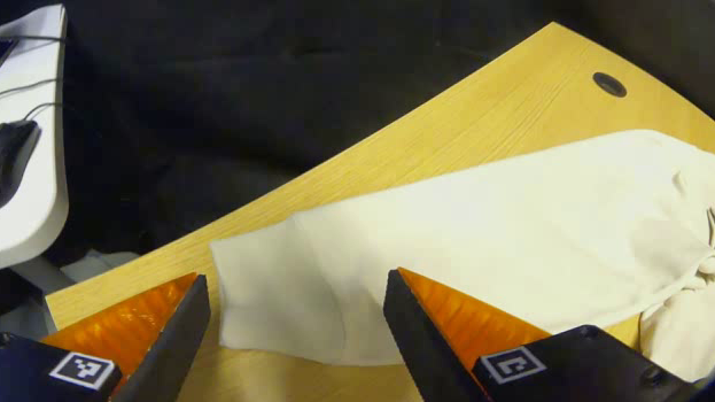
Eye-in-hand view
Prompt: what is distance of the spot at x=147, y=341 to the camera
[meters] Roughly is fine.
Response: Roughly 0.09 m.

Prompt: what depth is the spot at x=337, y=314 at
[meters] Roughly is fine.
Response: Roughly 0.19 m.

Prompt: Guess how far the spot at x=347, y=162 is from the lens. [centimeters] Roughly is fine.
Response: Roughly 26 cm.

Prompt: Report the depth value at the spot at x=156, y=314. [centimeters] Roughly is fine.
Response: Roughly 11 cm.

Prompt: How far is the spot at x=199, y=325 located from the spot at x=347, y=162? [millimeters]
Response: Roughly 168 mm.

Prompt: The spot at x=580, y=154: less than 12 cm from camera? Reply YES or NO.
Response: NO.

